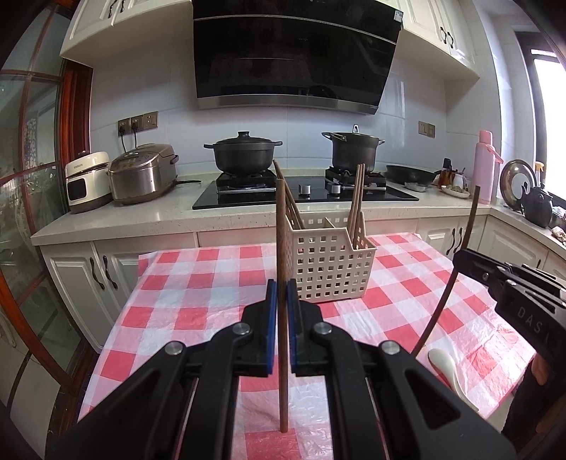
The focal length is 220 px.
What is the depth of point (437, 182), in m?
1.043
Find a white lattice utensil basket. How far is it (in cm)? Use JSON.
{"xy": [327, 269], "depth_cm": 34.1}
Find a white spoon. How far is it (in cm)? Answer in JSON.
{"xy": [439, 358], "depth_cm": 22.4}
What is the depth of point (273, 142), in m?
0.748
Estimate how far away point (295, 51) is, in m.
0.678
